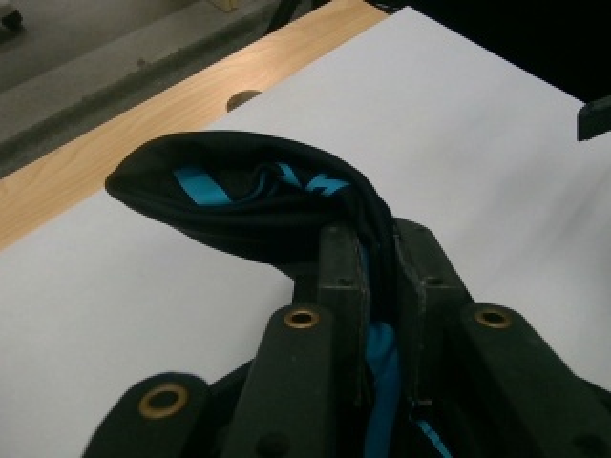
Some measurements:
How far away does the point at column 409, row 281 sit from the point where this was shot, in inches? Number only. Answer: 3.2
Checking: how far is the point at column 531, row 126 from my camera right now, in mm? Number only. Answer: 409
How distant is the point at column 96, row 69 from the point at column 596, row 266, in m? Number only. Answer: 1.542
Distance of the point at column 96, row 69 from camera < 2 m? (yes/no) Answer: Yes
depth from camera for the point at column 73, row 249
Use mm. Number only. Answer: 343
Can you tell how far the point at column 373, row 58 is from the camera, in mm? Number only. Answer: 468
